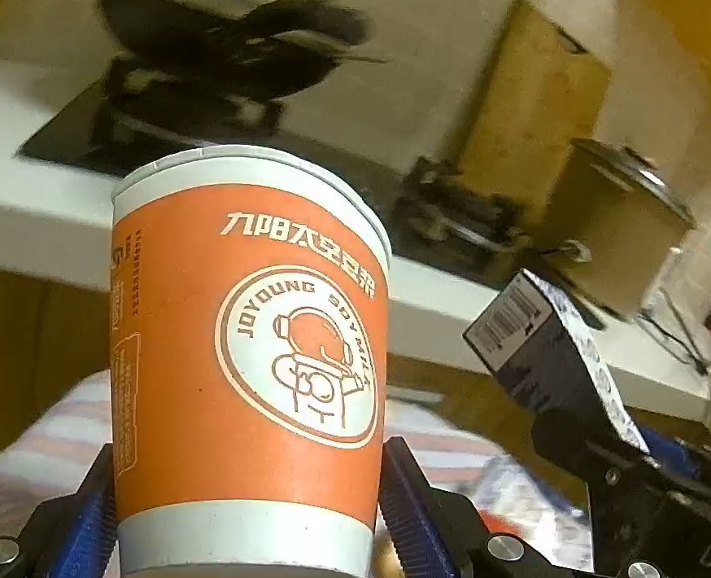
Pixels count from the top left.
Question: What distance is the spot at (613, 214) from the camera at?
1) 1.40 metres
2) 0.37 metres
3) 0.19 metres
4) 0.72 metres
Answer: 4) 0.72 metres

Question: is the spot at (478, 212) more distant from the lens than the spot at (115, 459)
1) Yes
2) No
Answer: 1) Yes

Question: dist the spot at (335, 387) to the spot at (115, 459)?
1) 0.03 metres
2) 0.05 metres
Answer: 2) 0.05 metres

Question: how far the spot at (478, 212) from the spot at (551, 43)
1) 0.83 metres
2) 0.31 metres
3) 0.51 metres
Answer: 3) 0.51 metres

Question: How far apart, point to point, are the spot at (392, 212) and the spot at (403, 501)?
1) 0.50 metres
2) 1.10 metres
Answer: 1) 0.50 metres

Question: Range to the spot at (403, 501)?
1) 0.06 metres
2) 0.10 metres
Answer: 2) 0.10 metres

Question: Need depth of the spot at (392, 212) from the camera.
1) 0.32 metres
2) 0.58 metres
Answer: 2) 0.58 metres

